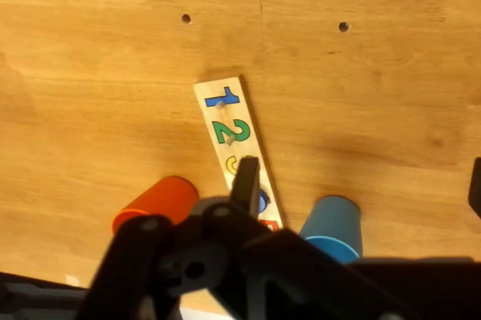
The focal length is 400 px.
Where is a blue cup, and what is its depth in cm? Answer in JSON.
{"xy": [335, 224], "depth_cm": 40.4}
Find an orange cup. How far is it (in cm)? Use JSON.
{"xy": [164, 199], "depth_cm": 44.8}
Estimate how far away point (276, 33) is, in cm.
38.8
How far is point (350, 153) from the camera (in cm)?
43.0
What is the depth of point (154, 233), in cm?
10.0
